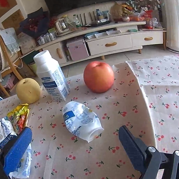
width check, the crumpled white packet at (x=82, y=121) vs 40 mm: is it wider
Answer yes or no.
Yes.
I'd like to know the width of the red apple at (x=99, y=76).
Around 76 mm.
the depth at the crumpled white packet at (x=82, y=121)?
Around 199 mm.
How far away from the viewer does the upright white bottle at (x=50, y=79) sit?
Around 241 mm.
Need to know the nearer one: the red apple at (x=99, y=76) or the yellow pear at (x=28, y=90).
The red apple.
